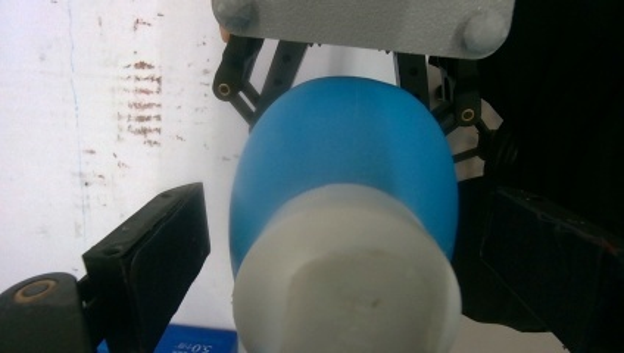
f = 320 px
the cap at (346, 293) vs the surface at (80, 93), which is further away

The surface at (80, 93)

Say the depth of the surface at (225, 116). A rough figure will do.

Around 29 cm

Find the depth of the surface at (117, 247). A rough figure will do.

Around 6 cm

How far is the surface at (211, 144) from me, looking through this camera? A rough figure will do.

Around 30 cm

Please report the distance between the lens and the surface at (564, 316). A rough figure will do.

Around 7 cm

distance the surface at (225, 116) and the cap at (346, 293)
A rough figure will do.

Around 25 cm

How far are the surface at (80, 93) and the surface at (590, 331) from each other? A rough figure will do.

Around 36 cm

